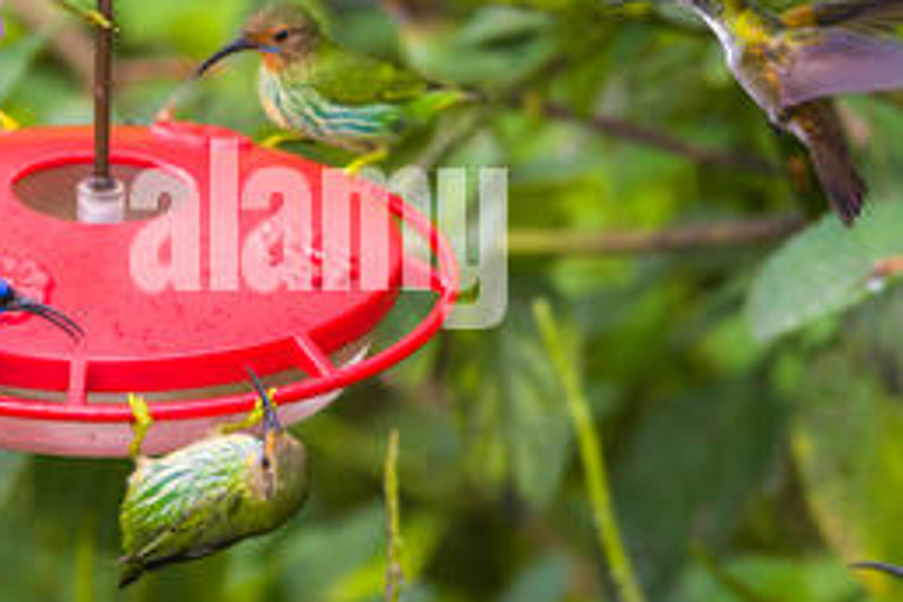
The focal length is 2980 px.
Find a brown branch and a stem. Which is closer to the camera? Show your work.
Brown branch: pixel (652, 239), depth ≈ 126.0 cm
Stem: pixel (621, 551), depth ≈ 100.2 cm
Comparison: 100.2 < 126.0
Answer: stem
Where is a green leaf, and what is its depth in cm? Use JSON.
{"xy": [855, 260], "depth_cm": 105.9}
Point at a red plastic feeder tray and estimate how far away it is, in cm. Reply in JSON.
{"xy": [134, 278], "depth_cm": 88.1}
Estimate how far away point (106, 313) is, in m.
0.86
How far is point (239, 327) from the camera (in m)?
0.86
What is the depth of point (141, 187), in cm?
95.6
